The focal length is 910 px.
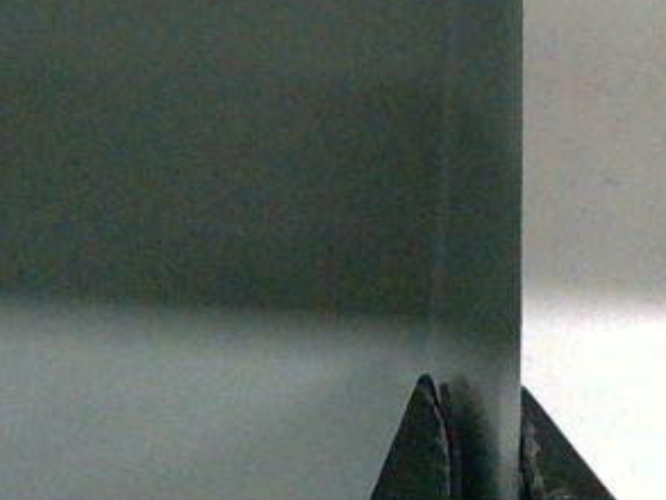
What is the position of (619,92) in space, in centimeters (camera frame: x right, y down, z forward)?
(8.2, -4.6, 25.7)

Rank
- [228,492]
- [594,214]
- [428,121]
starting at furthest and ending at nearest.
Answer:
[594,214] → [428,121] → [228,492]

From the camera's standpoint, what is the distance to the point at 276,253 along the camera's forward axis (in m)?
0.119

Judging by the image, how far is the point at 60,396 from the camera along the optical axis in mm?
112

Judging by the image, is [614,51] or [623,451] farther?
[614,51]

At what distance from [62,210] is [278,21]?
0.143 ft

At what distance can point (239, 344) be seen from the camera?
0.372 feet

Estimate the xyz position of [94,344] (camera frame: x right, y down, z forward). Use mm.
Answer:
(-30, 12, 115)

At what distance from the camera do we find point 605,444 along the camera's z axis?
0.671 ft

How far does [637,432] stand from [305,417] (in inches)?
4.83

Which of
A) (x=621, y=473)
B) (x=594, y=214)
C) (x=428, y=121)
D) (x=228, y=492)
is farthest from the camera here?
(x=594, y=214)

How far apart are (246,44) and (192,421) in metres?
0.059

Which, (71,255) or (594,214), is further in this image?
(594,214)

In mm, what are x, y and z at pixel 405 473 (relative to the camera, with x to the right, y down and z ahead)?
(6, 20, 83)

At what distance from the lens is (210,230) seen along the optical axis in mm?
122

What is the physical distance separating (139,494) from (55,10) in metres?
0.080

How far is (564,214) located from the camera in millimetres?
237

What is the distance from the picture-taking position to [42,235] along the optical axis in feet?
0.405

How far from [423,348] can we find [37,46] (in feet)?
0.255

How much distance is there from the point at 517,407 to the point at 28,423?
2.29 inches

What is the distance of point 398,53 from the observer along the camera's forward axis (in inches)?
5.22

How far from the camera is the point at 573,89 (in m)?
0.259
